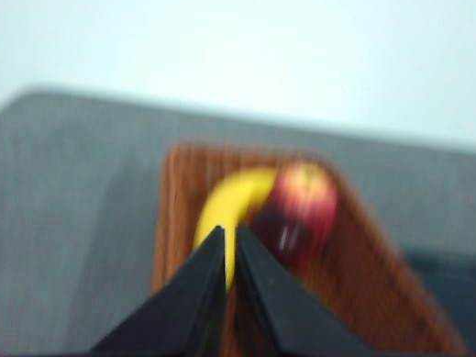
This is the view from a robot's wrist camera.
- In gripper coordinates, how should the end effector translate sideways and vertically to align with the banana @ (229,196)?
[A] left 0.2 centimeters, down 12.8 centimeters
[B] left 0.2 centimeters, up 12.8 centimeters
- [A] left 0.2 centimeters, down 12.8 centimeters
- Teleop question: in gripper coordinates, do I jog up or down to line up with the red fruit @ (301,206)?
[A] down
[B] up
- [A] down
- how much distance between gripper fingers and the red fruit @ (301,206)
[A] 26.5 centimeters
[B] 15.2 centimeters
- [A] 26.5 centimeters
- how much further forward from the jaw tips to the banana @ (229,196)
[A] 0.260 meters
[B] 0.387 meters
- [A] 0.260 meters
